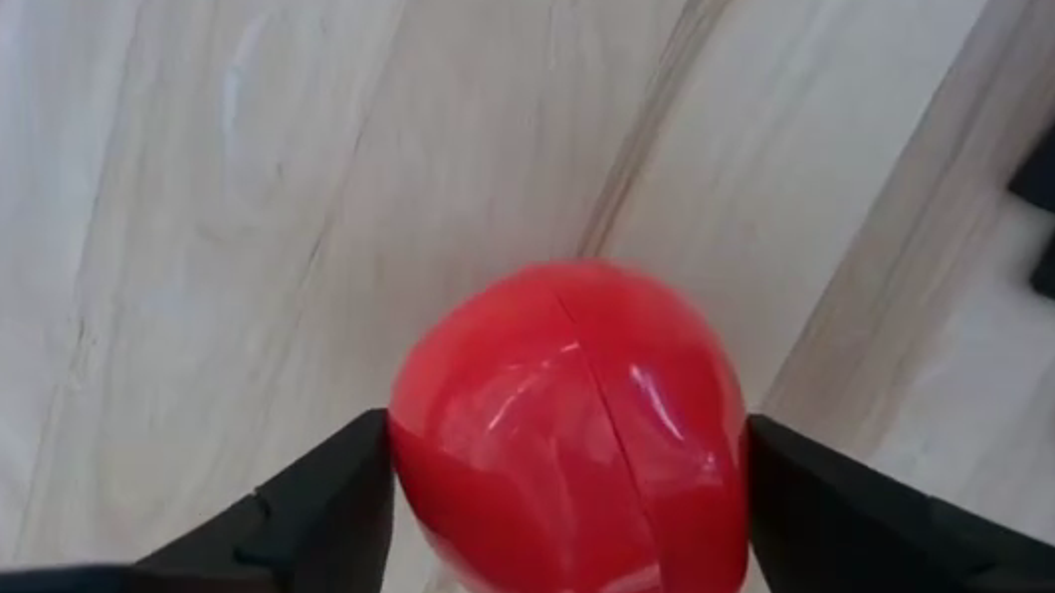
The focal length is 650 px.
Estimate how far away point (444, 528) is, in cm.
9.3
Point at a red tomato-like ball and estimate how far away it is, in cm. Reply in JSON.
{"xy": [568, 420], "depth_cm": 8.5}
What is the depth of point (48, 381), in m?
0.142
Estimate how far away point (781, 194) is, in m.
0.122
